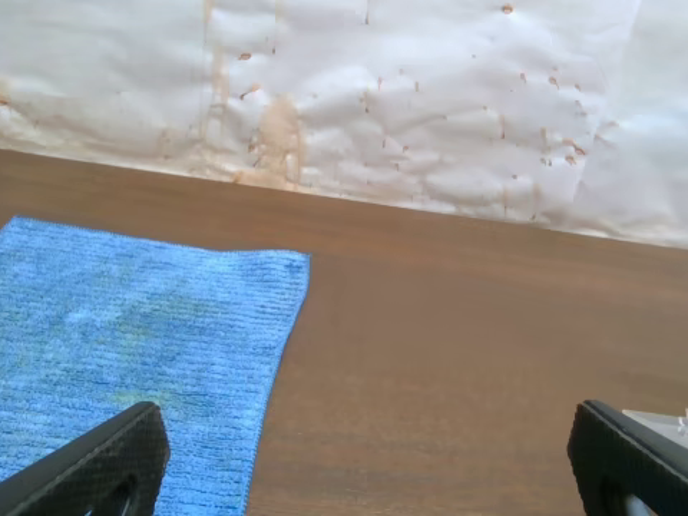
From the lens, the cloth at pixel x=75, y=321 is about 33.9 cm away.
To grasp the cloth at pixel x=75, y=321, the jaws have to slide left.
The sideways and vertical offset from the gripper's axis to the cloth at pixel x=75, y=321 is 22.0 cm to the left and 11.8 cm down.
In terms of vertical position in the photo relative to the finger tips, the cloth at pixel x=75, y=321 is further up.
